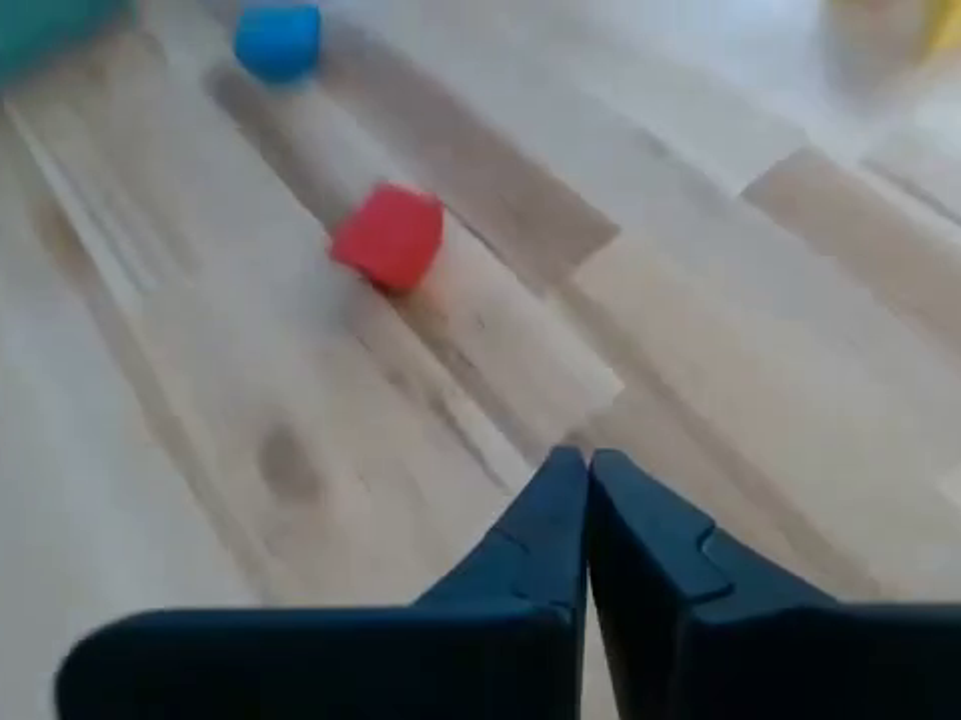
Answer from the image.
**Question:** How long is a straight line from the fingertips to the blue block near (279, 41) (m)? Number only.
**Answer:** 0.299

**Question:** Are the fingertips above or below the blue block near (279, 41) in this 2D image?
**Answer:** below

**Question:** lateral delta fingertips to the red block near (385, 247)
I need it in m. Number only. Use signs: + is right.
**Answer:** -0.065

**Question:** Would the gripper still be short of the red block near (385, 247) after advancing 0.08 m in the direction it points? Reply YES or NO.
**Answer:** YES

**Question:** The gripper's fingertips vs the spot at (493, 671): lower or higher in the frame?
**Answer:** higher

